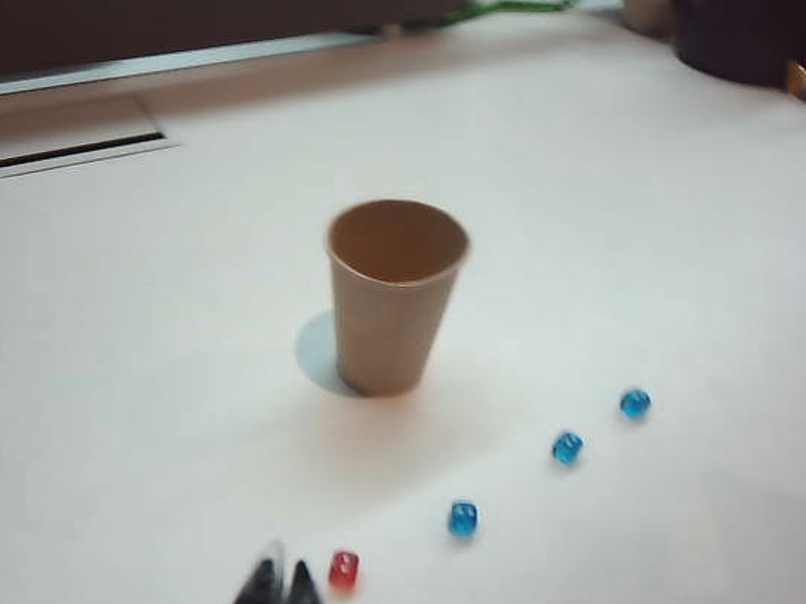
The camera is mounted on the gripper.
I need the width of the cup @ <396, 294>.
6.1 cm
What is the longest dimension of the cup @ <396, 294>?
10.8 cm
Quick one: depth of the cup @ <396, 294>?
31.0 cm
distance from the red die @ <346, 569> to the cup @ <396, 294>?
12.3 cm
